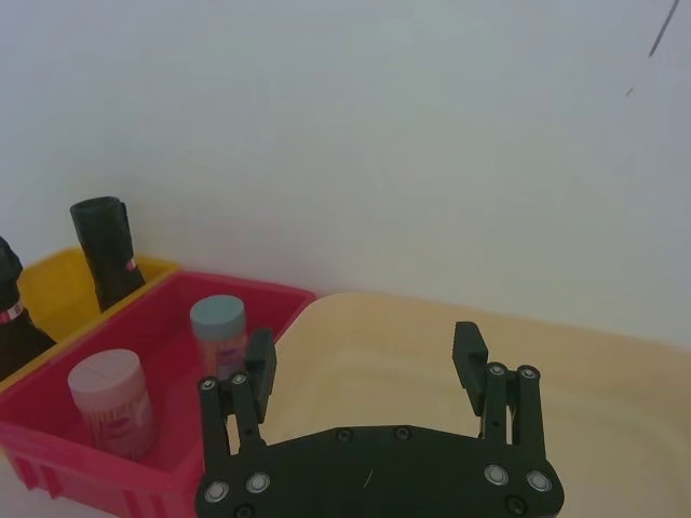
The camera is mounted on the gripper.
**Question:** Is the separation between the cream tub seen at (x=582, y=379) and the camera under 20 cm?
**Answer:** no

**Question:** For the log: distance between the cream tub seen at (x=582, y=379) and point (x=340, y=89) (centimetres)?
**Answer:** 34.3 cm

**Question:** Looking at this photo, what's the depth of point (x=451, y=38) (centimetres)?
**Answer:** 32.6 cm

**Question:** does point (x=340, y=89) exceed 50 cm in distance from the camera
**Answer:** no

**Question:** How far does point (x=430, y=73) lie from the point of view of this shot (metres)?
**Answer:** 0.341 m

